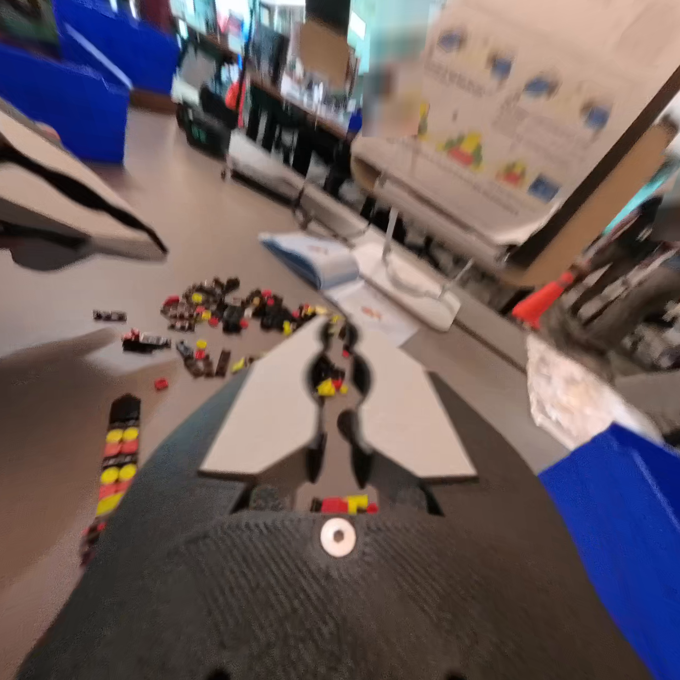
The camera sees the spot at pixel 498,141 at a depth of 36.6 cm.
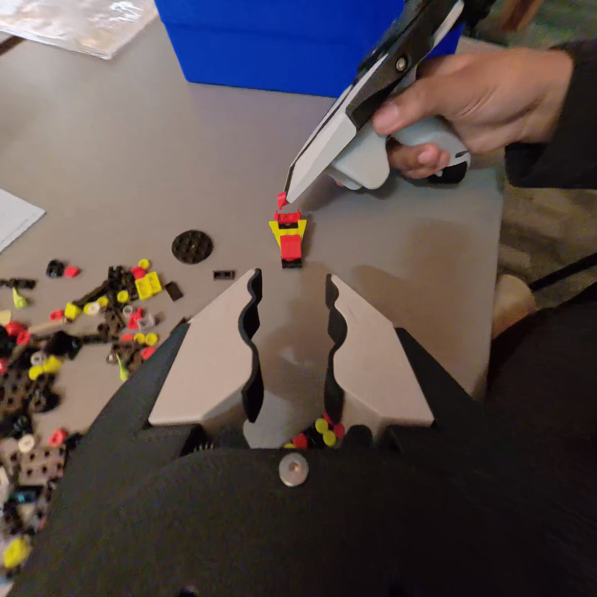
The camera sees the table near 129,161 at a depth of 24.3 cm.
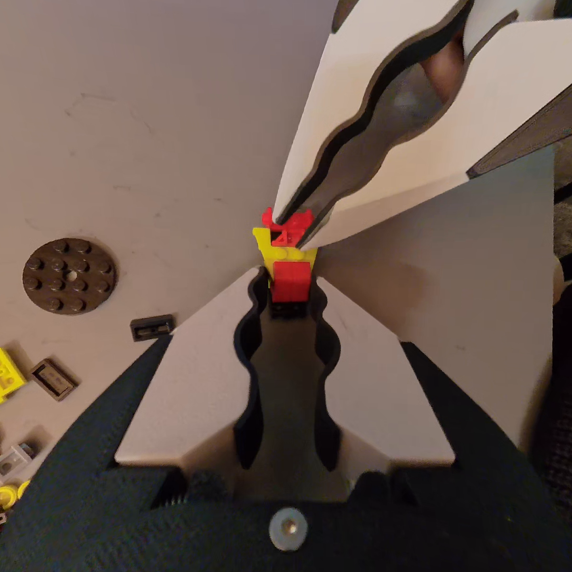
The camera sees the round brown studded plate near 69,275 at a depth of 13.6 cm.
